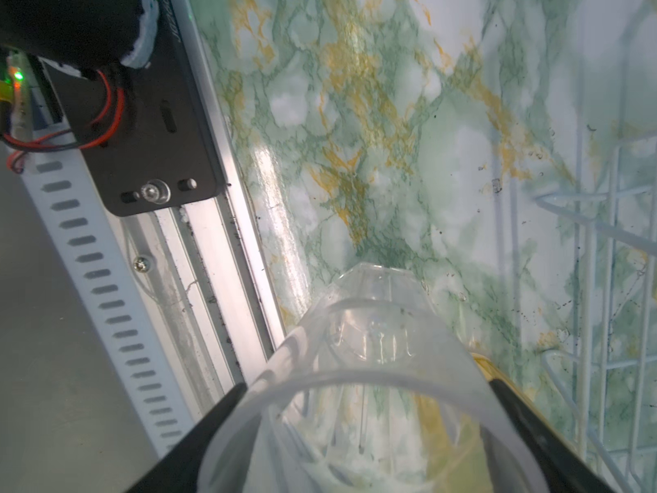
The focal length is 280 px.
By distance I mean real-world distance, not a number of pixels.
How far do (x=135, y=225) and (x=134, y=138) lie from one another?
5.2 cm

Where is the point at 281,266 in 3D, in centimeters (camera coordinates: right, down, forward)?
(-3.0, 1.2, 19.3)

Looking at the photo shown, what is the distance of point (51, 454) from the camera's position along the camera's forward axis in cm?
25.4

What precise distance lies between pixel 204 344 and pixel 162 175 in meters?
0.12

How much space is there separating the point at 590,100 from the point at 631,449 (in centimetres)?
27.7

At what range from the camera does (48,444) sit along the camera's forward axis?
0.825ft

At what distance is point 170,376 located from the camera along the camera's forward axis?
0.23m

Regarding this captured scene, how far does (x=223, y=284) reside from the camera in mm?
201

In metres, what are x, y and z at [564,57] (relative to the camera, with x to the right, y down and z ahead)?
(0.135, -0.102, 0.139)

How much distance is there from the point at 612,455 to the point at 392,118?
1.067 feet

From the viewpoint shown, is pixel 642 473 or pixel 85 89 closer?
pixel 85 89

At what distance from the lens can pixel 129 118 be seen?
16.6 centimetres

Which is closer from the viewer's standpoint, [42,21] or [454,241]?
[42,21]

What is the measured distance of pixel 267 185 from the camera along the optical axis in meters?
0.18

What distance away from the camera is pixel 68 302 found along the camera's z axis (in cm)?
21.4

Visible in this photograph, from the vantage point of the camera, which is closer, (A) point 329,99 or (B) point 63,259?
(A) point 329,99

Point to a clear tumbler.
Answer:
(373, 342)

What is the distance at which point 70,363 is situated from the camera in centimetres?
22.8
